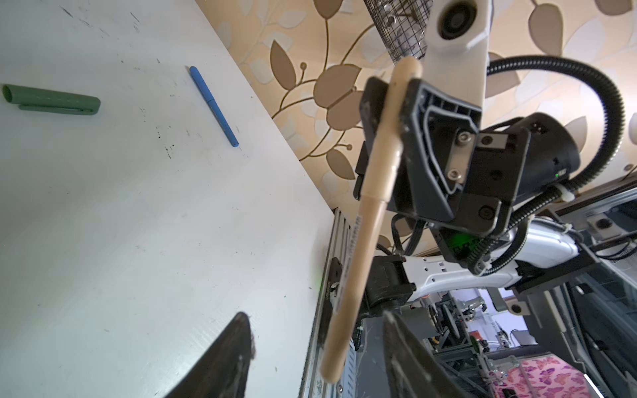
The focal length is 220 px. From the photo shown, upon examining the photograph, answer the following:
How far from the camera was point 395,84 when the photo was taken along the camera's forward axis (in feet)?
0.31

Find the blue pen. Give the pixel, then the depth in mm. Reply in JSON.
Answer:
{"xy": [213, 104], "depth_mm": 376}

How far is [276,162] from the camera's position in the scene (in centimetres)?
49.4

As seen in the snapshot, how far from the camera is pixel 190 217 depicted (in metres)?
0.26

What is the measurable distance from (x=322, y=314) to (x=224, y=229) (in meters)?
0.23

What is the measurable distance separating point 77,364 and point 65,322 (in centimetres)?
2.7

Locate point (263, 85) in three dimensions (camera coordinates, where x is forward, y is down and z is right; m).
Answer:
(0.607, -0.288, -0.148)

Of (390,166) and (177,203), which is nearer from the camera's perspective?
(390,166)

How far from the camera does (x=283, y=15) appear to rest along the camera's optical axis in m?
0.54

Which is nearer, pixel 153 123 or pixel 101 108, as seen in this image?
pixel 101 108

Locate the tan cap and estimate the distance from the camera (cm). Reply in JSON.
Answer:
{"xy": [389, 138], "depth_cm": 9.2}

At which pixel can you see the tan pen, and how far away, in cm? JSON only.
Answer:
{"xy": [365, 241], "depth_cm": 9.5}

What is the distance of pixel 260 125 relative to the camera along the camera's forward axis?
1.655ft

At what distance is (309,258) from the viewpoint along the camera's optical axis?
0.44 meters

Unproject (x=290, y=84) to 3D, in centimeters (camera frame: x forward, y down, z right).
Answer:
(59.6, -28.5, -7.4)

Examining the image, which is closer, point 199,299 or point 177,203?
point 199,299

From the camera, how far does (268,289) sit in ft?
1.04

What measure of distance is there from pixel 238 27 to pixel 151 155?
0.47 meters

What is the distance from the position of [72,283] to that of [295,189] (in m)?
0.39

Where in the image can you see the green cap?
[51, 99]

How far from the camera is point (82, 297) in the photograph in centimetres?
16.2
